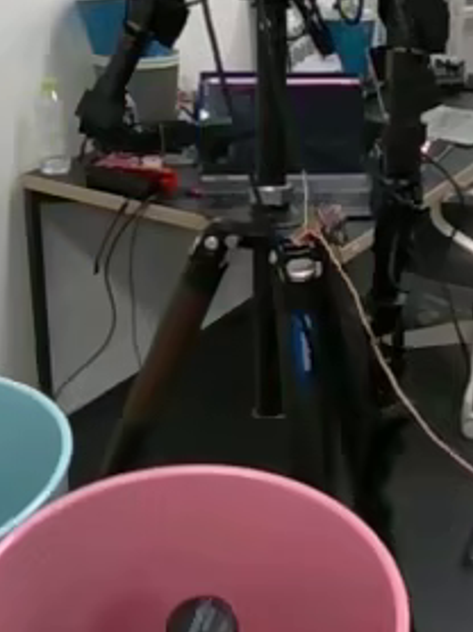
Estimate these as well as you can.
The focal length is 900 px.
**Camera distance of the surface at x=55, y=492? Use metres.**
0.410 m.

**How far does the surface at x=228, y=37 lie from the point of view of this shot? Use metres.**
2.435 m.

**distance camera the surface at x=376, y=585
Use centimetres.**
36.6 cm.

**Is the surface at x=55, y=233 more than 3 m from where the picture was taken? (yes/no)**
No.

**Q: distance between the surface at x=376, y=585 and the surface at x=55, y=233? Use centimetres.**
181.9 cm.

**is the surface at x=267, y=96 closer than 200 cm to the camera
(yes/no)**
Yes.

